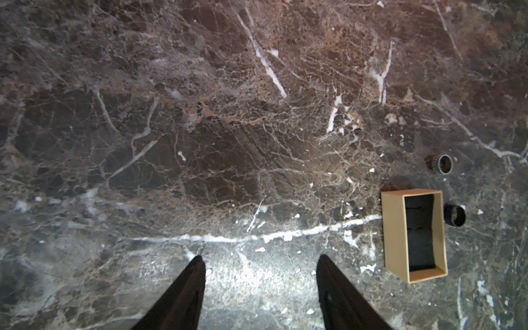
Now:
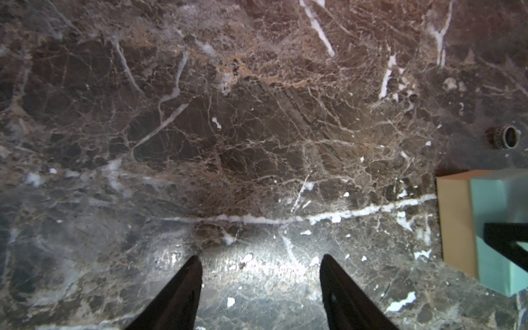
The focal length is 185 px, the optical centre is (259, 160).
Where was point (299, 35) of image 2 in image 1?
[256, 81]
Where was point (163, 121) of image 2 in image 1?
[135, 155]
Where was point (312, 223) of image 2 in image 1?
[266, 241]
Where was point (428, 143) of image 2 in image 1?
[372, 170]
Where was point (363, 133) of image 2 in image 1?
[312, 162]
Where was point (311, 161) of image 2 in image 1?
[265, 187]
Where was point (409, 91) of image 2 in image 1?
[354, 126]
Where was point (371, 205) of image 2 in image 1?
[320, 224]
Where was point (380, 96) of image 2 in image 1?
[328, 131]
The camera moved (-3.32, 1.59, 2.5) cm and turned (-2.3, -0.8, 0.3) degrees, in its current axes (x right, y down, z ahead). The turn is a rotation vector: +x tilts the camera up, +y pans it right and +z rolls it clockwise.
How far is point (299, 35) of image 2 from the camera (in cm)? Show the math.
In image 1: (256, 81)
Lens distortion: small, but non-square pixels can throw off triangulation
Depth by eye ~ 14.7 cm
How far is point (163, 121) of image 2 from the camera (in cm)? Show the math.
In image 1: (135, 155)
Lens distortion: small
Without the rotation = (135, 155) rotated by (2.3, 0.8, -0.3) degrees = (138, 148)
Shift in y = 148 - 121 = 27 px
Pixels from centre = 148 - 160 = -12 px
Depth = (focal length * move down - pixels from centre * move ahead) / shift = (185 * 1.59 - (-12) * 2.5) / 27 = (294.15 - (-30)) / 27 = 324.15 / 27 = 12.0 cm
